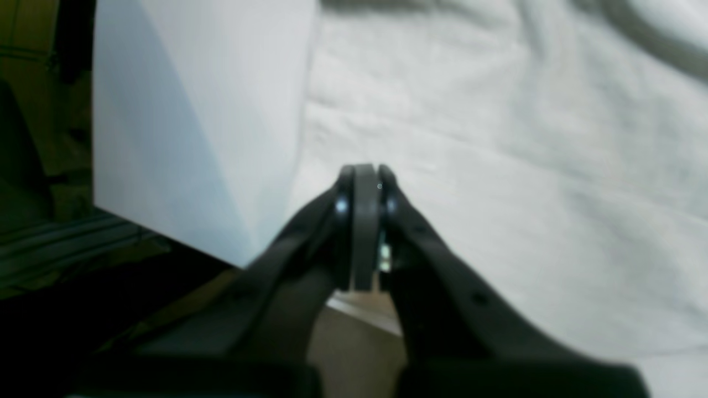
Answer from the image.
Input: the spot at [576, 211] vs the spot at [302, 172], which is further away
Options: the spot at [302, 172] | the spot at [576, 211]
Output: the spot at [302, 172]
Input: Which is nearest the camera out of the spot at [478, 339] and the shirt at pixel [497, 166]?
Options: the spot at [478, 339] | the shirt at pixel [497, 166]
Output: the spot at [478, 339]
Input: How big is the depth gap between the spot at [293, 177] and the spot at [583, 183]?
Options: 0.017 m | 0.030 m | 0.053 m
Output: 0.053 m
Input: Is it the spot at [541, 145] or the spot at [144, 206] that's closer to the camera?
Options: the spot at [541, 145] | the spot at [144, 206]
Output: the spot at [541, 145]
